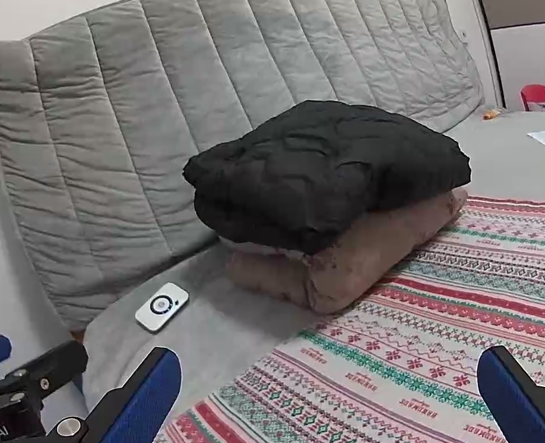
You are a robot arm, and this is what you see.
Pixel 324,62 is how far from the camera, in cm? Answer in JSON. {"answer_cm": 92.2}
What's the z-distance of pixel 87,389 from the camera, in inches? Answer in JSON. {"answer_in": 19.2}
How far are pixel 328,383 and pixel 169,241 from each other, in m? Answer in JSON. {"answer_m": 0.437}
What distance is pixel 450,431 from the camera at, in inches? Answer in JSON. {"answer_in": 9.6}
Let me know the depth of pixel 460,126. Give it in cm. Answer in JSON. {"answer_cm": 119.6}
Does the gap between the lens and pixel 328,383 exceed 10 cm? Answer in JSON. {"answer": true}
